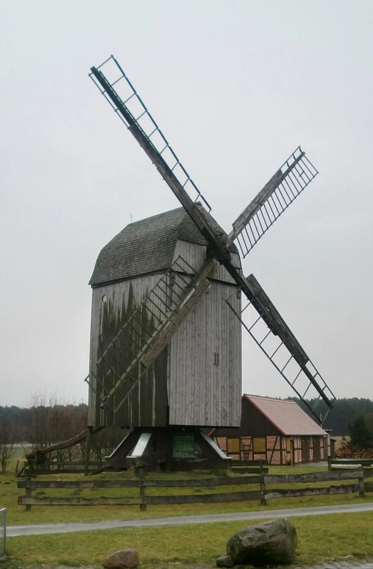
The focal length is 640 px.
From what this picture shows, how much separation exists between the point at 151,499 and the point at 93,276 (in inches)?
431

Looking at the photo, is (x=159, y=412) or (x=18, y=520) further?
(x=159, y=412)

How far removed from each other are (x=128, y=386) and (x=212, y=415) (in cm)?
301

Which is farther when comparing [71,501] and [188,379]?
[188,379]

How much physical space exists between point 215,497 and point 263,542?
6.18 meters

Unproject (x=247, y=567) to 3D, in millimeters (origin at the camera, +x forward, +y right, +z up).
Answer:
(8461, 808, -3764)

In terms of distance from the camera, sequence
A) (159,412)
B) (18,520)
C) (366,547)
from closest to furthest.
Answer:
(366,547) < (18,520) < (159,412)

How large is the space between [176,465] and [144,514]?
702 cm

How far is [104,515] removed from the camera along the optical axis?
14477mm

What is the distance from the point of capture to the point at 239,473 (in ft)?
71.2

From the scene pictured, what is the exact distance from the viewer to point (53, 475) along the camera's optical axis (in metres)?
24.0

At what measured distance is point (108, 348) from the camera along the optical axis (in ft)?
57.5

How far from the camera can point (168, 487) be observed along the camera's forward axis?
18.7 metres

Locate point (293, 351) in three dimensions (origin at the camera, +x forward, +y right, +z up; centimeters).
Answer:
(2191, 370, -231)

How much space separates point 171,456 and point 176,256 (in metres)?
6.66

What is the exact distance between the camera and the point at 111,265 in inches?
912

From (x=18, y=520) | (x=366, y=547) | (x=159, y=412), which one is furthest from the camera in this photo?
(x=159, y=412)

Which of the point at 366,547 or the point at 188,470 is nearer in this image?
the point at 366,547

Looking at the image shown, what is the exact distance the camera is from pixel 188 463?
21.3m

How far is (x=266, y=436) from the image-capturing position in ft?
122

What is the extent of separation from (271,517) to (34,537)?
15.8ft

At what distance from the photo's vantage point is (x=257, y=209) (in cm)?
2272

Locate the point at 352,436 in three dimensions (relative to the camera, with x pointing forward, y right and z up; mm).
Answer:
(44344, 11598, -10623)
